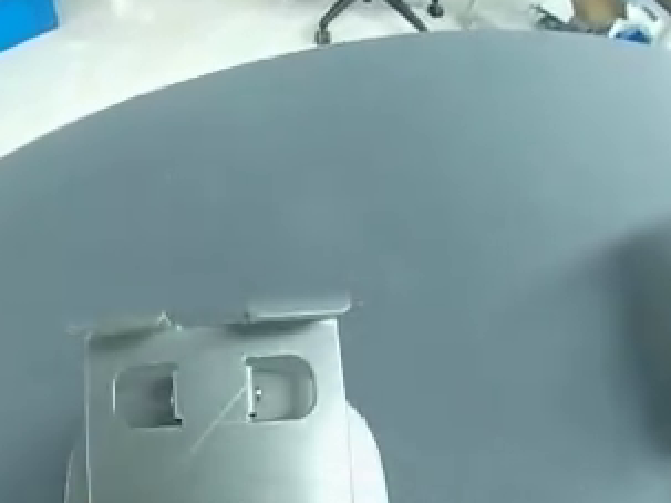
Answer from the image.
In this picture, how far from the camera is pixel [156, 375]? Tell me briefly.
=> Close to 10.6 centimetres.
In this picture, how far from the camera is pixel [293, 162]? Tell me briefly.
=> Close to 30.5 centimetres.
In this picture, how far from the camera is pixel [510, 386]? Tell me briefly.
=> Close to 25.3 centimetres.
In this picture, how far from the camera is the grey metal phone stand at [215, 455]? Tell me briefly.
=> Close to 9.7 centimetres.
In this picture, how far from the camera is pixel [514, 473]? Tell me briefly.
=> Close to 22.9 centimetres.
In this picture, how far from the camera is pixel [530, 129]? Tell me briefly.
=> Close to 37.3 centimetres.
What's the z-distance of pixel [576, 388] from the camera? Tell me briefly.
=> About 26.2 centimetres from the camera.
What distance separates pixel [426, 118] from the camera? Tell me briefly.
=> Estimated at 35.1 centimetres.
